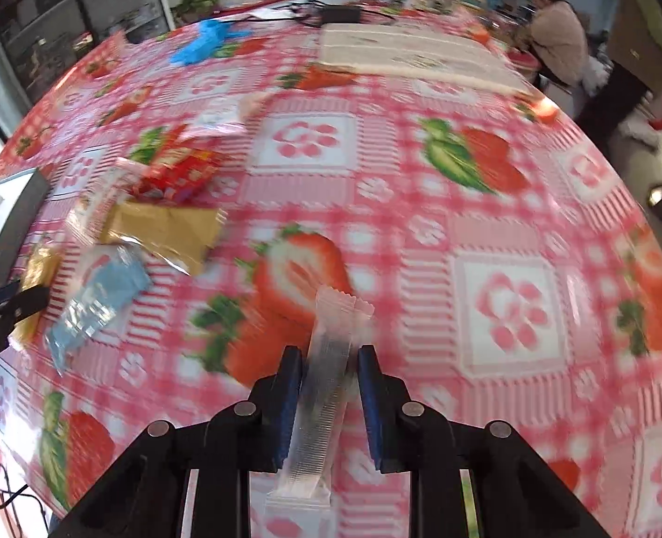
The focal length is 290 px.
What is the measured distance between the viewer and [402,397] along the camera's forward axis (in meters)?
0.082

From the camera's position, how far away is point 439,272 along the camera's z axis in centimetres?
14.3

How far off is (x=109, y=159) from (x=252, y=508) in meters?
0.302

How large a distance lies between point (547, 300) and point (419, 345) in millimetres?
87

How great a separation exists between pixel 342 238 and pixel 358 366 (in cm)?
7.0

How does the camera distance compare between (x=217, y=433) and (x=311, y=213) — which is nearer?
(x=217, y=433)

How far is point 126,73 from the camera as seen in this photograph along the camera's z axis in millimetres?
335

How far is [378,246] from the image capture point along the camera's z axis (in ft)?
0.494

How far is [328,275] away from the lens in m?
0.144

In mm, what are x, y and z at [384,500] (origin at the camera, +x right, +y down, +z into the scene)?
(23, 100, 93)

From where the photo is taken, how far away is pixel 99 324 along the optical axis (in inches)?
5.06

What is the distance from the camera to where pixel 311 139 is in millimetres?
190

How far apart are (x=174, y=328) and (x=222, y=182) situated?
9.8 cm

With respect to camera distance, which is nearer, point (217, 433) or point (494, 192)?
point (217, 433)

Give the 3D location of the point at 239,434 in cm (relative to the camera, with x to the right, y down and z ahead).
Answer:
(-2.4, 4.3, 6.4)

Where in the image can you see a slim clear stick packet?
(327, 373)

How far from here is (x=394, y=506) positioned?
9.1 cm

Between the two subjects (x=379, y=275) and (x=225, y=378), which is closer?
(x=225, y=378)
